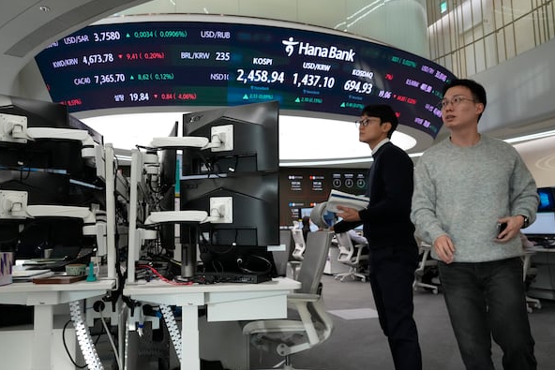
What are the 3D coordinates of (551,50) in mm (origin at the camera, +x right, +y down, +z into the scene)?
(4088, -2013, 6577)

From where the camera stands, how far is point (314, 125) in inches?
263

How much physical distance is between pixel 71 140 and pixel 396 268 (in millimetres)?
1525

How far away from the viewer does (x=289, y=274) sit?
762 cm

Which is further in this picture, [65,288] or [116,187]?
[116,187]

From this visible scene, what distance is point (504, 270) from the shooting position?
1.48 m

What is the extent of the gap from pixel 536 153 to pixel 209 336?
8.25 meters

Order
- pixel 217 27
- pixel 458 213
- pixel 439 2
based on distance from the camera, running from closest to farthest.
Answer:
pixel 458 213 → pixel 217 27 → pixel 439 2

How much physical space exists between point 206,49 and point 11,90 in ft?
7.91

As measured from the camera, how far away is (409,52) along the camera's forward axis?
5.83m

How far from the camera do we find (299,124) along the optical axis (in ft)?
21.4

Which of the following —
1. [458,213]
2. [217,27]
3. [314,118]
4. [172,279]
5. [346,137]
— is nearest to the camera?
[458,213]

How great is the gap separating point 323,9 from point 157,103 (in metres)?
2.33

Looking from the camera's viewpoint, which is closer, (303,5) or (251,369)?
(251,369)

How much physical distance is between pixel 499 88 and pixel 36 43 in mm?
7011

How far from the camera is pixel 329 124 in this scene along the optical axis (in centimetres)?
649

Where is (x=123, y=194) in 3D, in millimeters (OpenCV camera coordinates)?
(-812, 49, 2319)

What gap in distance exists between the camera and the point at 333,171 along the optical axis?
11.8 m

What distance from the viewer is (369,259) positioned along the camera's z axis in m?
2.17

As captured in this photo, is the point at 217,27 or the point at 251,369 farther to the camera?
the point at 217,27

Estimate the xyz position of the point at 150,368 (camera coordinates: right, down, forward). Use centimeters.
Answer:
(-82, 118, 283)

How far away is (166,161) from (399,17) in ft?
16.7

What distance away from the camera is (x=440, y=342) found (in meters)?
3.57
